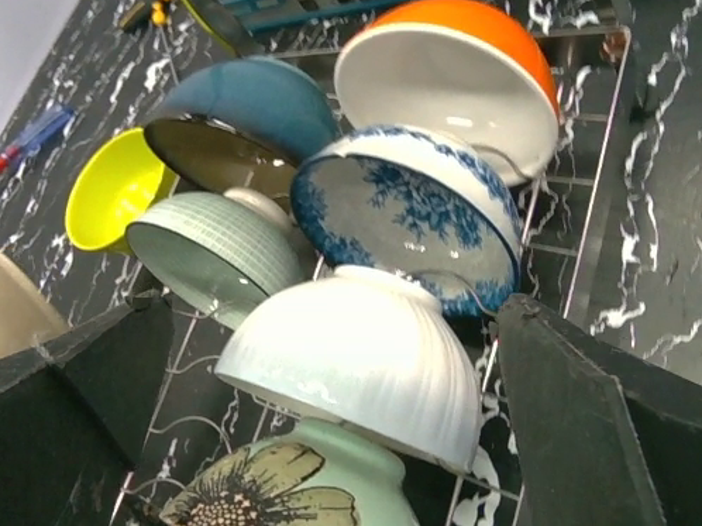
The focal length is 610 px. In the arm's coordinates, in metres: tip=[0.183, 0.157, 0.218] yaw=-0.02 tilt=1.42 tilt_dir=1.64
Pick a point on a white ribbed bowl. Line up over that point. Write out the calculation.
White ribbed bowl: pixel (341, 350)
Where the gripper would land: (551, 444)
Error right in the image ≈ -0.039 m
Error up in the image ≈ 0.015 m
Image right, in the arm's axes = (cos(yaw), sin(yaw)) = (cos(-0.02), sin(-0.02)) = (1.000, -0.020)
Image up, in the arm's axes = (-sin(yaw), cos(yaw)) = (0.020, 1.000)
Move = error right × image right + error up × image up = -0.039 × (1.000, -0.020) + 0.015 × (0.020, 1.000) = (-0.039, 0.016) m
New position = tip + move = (0.183, 0.157) + (-0.039, 0.016) = (0.144, 0.173) m
Length of the move = √((-0.039)² + 0.016²) = 0.042 m
Lined up before moving (within 0.02 m)? 0.042 ≥ 0.02, so no
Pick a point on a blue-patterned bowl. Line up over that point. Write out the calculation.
Blue-patterned bowl: pixel (399, 199)
Where the gripper would land: (551, 444)
Error right in the image ≈ -0.045 m
Error up in the image ≈ 0.124 m
Image right, in the arm's axes = (cos(yaw), sin(yaw)) = (cos(-0.02), sin(-0.02)) = (1.000, -0.020)
Image up, in the arm's axes = (-sin(yaw), cos(yaw)) = (0.020, 1.000)
Move = error right × image right + error up × image up = -0.045 × (1.000, -0.020) + 0.124 × (0.020, 1.000) = (-0.043, 0.125) m
New position = tip + move = (0.183, 0.157) + (-0.043, 0.125) = (0.140, 0.282) m
Length of the move = √((-0.043)² + 0.125²) = 0.132 m
Lined up before moving (within 0.02 m)? 0.132 ≥ 0.02, so no
